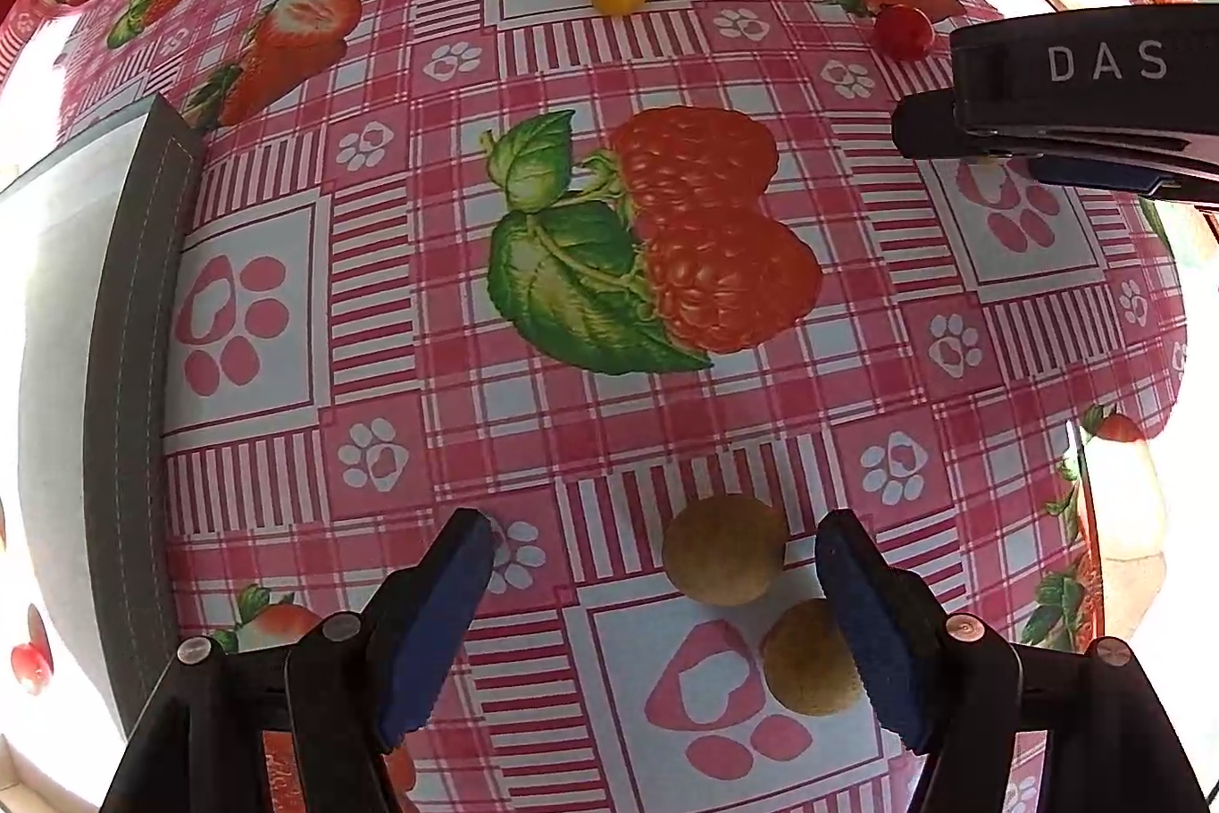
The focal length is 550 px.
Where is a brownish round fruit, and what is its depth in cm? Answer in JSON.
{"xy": [725, 545], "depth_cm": 10.4}
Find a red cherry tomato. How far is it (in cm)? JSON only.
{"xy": [904, 33], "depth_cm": 14.8}
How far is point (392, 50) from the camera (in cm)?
14.9
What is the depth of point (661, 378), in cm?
12.9
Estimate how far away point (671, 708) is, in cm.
11.2
